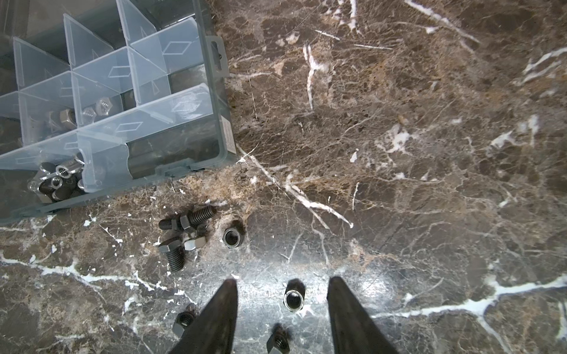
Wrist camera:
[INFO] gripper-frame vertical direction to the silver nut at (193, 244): down
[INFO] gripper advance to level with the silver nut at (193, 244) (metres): 0.098
